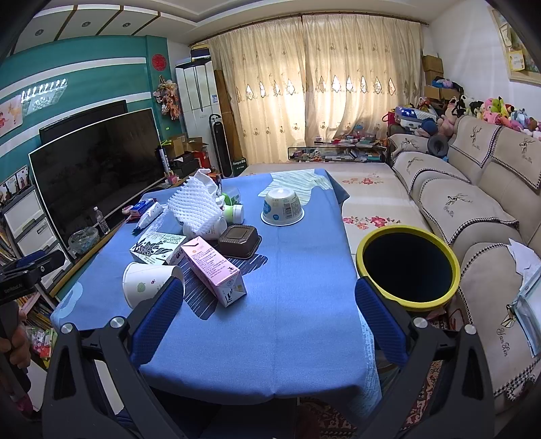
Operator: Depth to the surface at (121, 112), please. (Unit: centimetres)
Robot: Approx. 154.3 cm
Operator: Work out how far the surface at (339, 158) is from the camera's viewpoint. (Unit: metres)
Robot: Approx. 2.425 m
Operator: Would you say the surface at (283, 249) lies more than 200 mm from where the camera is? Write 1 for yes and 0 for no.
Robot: 1
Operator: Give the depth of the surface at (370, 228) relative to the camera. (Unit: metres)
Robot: Approx. 1.208 m
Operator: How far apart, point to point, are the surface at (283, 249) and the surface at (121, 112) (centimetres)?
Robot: Approx. 229.1 cm
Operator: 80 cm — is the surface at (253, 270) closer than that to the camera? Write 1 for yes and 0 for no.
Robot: 1
